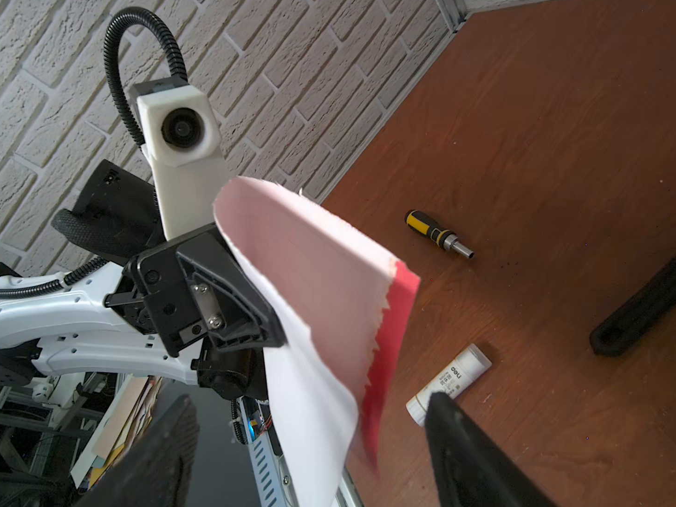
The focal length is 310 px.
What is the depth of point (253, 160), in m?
0.68
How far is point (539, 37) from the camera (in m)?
0.51
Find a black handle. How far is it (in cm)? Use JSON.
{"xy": [624, 327], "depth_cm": 26.4}
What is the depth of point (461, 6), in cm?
71.2
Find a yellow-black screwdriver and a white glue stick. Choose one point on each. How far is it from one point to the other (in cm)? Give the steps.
Yellow-black screwdriver: pixel (419, 220), depth: about 45.2 cm
White glue stick: pixel (469, 363), depth: about 32.1 cm
Gap in the image plane: about 14.2 cm
Depth gap = 45.2 - 32.1 = 13.1 cm
Total distance = sqrt(gap in the image plane^2 + depth gap^2) = sqrt(14.2^2 + 13.1^2) = 19.3 cm
